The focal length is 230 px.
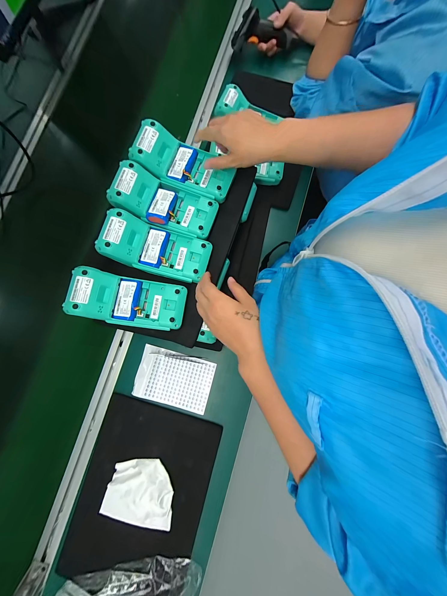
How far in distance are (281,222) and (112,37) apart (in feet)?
3.192

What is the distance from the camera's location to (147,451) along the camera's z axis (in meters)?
0.472

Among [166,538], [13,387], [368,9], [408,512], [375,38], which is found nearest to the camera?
[408,512]

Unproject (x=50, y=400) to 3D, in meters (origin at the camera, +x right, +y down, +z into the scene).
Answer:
(-0.797, 0.475, 1.056)

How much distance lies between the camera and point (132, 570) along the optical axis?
1.426ft

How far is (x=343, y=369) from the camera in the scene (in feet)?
0.528

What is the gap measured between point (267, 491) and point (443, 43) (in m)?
2.586

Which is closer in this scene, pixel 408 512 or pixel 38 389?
pixel 408 512

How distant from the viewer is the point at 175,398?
0.499 m

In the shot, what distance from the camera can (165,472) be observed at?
46.3 centimetres

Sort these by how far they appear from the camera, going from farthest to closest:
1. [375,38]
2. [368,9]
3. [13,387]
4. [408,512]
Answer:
1. [13,387]
2. [368,9]
3. [375,38]
4. [408,512]

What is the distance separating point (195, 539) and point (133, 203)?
63.6 centimetres

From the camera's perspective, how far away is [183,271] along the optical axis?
1.247 ft

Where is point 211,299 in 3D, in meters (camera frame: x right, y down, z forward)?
(-0.016, 0.002, 0.301)

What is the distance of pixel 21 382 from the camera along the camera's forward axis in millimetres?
1036

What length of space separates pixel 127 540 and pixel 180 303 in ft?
1.573

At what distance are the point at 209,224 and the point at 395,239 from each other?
292 mm

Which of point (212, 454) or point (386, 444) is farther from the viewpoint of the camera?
point (212, 454)

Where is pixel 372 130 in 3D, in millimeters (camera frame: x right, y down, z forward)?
(188, -210, 288)

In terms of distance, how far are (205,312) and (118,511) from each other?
466 millimetres

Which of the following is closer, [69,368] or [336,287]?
[336,287]

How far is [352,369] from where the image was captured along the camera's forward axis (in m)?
0.157

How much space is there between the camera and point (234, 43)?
580 millimetres
